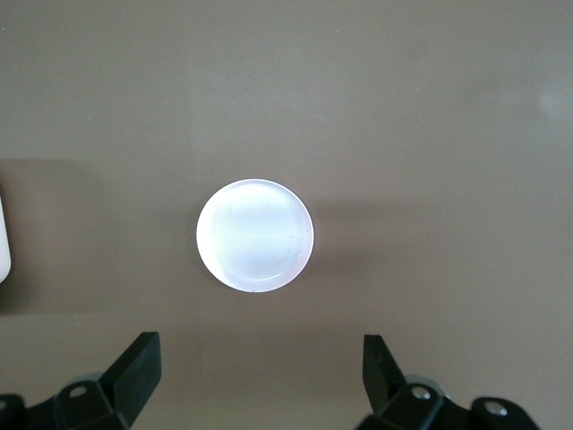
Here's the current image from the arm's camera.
lateral correction for the plate seen at (255, 232): left by 1.5 inches
the plate seen at (255, 232) distance to camera: 22.2 inches
